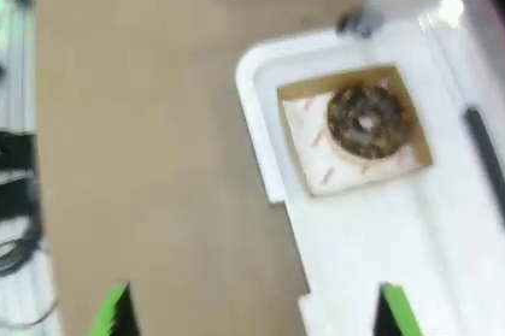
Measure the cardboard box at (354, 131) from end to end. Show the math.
Real span: about 12.5 cm
Edges: (341, 73), (367, 183)
Apparent span = sqrt((367 - 341)^2 + (183 - 73)^2) = 113 px
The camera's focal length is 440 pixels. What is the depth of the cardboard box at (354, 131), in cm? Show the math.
Depth = focal length * real span / apparent span = 440 * 12.5 / 113 = 48.7 cm
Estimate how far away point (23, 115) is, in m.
0.659
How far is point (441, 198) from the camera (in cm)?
45.3
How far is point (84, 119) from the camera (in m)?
0.493
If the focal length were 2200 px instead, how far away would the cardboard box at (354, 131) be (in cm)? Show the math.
Depth = focal length * real span / apparent span = 2200 * 12.5 / 113 = 243.4 cm
